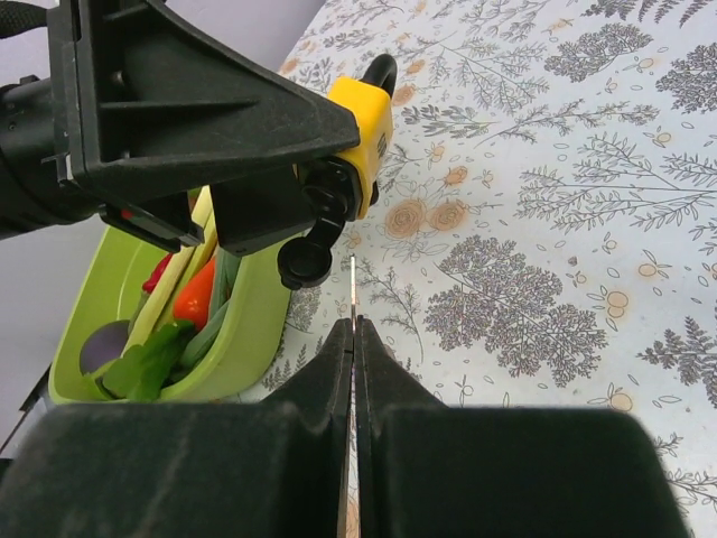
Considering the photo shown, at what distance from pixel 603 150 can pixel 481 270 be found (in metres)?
0.118

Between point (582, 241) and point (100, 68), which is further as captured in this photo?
point (582, 241)

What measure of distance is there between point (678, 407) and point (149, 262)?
0.543 meters

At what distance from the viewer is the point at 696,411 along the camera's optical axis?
0.215 meters

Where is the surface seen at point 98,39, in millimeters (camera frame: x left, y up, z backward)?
(84, 75, -140)

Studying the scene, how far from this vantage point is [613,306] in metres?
0.257

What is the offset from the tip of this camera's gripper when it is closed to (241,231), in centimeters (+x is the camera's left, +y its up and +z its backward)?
(5.3, 3.9, -5.4)

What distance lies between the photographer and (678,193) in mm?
265

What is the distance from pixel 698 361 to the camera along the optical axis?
22.3 centimetres

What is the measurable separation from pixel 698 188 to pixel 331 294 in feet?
0.887

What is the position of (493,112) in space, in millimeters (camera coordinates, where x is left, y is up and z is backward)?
(-116, 139, -379)

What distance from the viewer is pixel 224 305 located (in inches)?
13.15

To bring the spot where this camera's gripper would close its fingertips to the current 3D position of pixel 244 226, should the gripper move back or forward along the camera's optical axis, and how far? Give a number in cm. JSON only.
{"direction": "forward", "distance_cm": 5.5}

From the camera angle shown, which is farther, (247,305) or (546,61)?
(546,61)

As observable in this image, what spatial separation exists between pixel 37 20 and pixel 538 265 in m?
0.292

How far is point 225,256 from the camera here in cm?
35.0

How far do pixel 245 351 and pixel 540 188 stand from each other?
10.00 inches

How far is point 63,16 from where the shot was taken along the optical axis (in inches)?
6.23

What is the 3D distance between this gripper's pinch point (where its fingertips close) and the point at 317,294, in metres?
0.252

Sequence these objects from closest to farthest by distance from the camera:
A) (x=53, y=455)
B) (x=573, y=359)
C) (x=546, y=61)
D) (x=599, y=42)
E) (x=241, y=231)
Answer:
(x=53, y=455)
(x=241, y=231)
(x=573, y=359)
(x=599, y=42)
(x=546, y=61)

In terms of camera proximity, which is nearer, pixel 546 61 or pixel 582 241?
pixel 582 241

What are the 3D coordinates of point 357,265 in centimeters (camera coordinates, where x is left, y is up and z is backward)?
(0.1, 0.8, -38.6)

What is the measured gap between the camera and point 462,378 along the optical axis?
28.9cm

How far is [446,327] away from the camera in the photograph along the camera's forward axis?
1.024 ft

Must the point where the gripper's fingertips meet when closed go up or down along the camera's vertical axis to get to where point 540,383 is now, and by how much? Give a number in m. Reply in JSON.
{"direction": "down", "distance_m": 0.046}

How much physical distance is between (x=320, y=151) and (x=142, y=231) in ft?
0.270

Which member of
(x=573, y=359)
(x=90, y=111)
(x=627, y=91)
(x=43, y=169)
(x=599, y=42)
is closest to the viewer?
(x=90, y=111)
